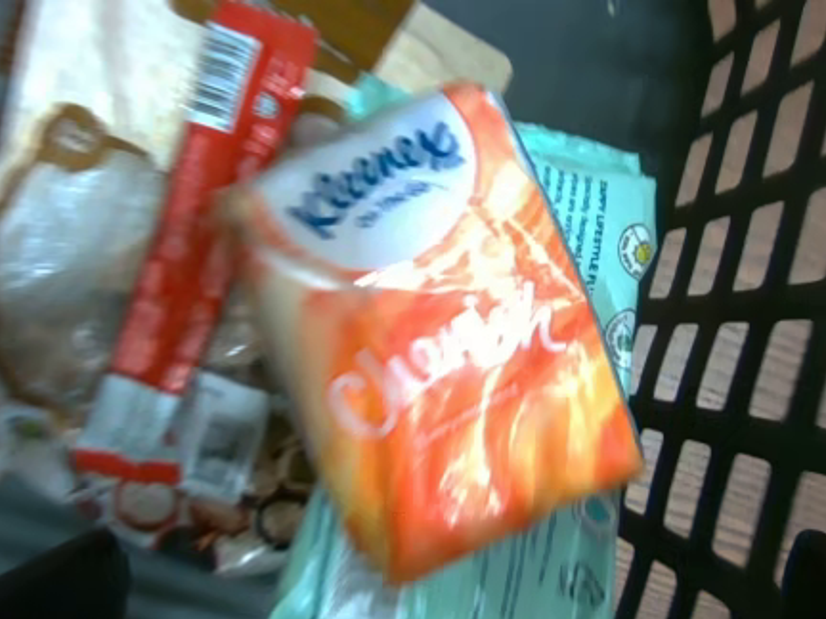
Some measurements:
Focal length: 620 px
Input: Which way would a fan aimed from the barcode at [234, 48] at the orange Kleenex pack push the air, right or left as seen by the camera?
Output: right
Input: To slide the teal packet at [517, 600] away from the barcode, which way do I push it, right or left, from the camera's view?
Output: right
Input: Relative to the barcode, does the orange Kleenex pack belong to the background or the foreground of the shot?
Output: the foreground
